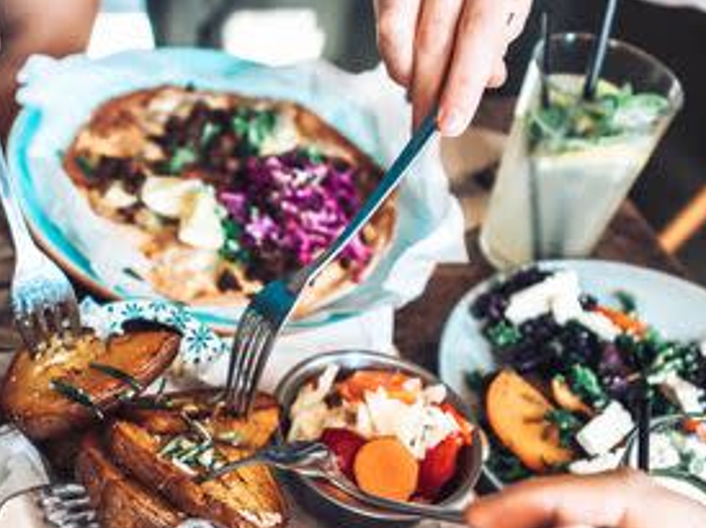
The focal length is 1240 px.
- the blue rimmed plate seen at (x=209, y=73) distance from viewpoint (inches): 34.9
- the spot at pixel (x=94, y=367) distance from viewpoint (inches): 23.1
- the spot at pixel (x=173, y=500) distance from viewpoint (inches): 21.3
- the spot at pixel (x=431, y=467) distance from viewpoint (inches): 24.0
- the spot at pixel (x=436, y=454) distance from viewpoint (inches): 24.0
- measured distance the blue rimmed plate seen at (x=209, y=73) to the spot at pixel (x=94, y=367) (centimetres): 38.1
